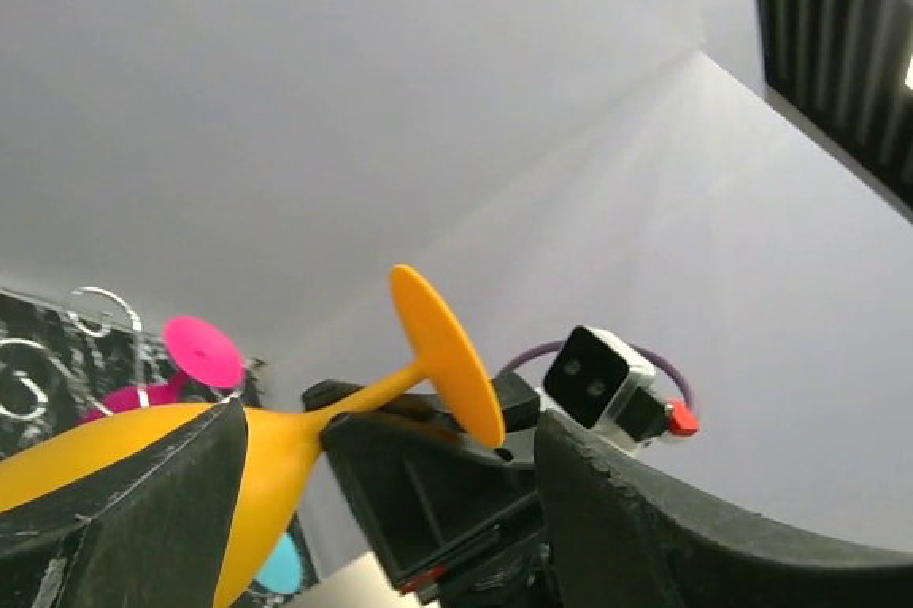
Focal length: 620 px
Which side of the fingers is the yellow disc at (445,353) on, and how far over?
About 1.9 cm to the right, I think.
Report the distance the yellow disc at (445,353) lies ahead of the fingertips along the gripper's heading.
4.9 cm or so.
